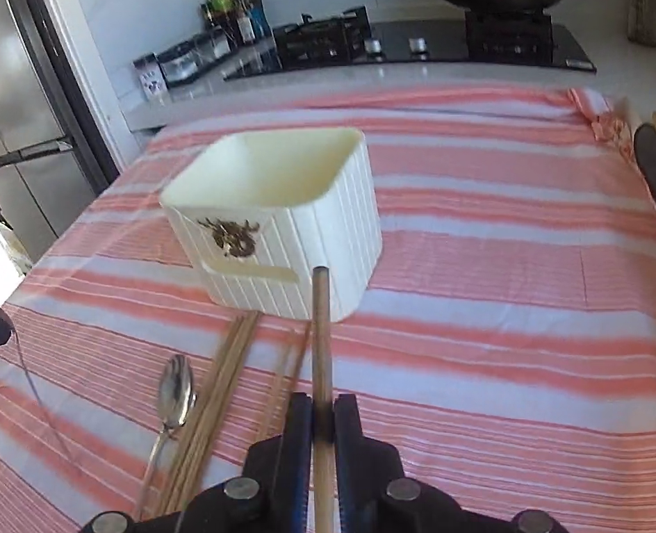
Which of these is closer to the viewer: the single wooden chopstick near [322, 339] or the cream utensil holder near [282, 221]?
The single wooden chopstick

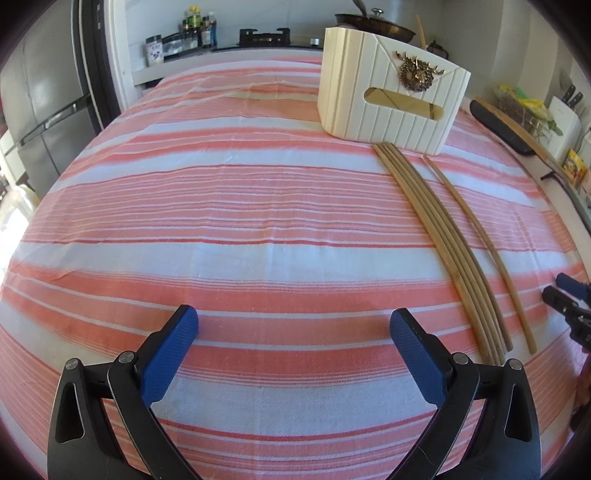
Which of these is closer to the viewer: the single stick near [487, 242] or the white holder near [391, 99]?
The single stick

